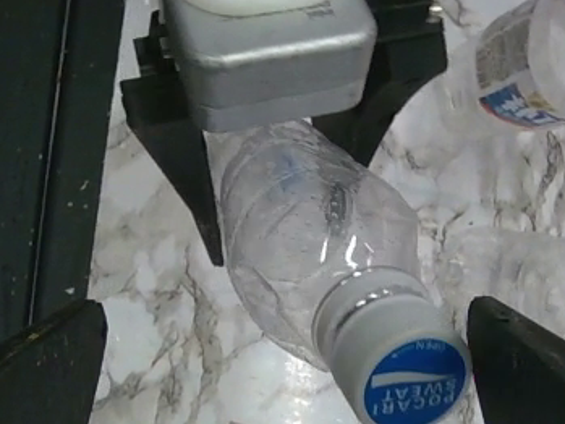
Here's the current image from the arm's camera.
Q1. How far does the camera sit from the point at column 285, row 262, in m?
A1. The camera is 0.177 m from the point at column 285, row 262.

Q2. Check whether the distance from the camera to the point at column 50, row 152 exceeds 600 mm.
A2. no

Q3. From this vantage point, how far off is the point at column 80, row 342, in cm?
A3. Around 13.5 cm.

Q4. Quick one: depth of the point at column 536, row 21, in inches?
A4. Its depth is about 11.4 in.

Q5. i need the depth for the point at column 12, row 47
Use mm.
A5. About 414 mm.

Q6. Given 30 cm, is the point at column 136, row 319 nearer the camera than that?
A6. no

